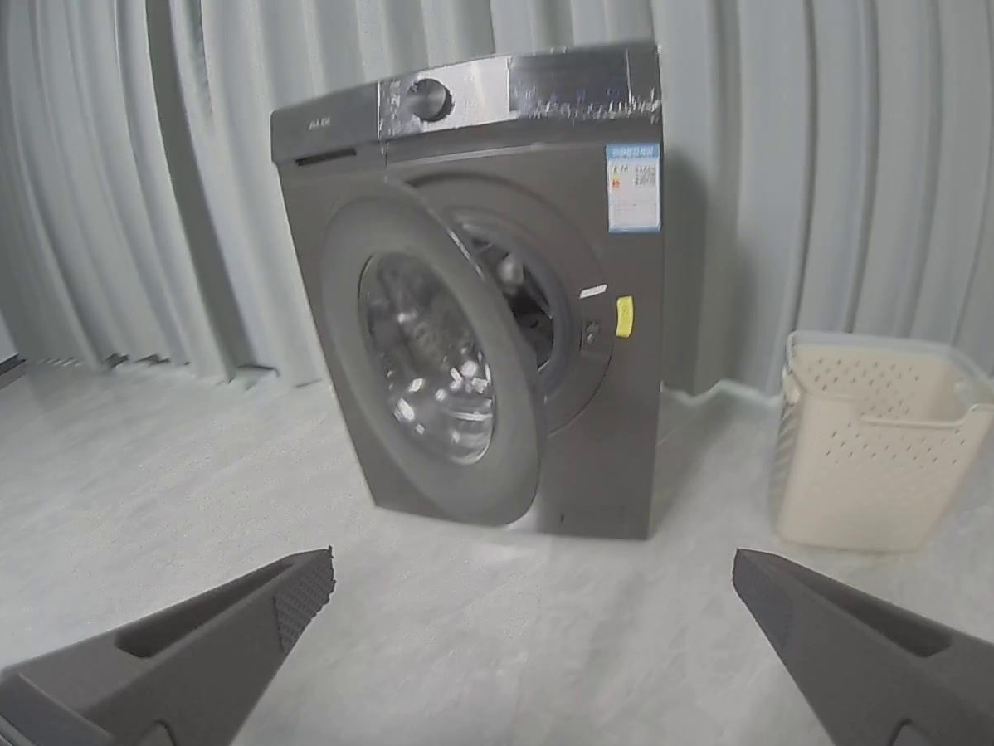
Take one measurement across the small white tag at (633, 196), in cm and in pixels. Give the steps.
Actual span ~ 11.3 cm
Endpoints: (633, 145), (634, 232)
Span in the image = sqrt((634 - 633)**2 + (232 - 145)**2) = 87 px
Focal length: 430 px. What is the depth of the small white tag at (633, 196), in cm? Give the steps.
Depth = focal length * actual span / span in the image = 430 * 11.3 / 87 = 55.9 cm
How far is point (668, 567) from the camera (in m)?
0.732
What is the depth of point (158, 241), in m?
1.270
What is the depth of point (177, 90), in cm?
113.2
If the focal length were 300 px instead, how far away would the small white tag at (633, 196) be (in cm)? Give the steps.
Depth = focal length * actual span / span in the image = 300 * 11.3 / 87 = 39.0 cm
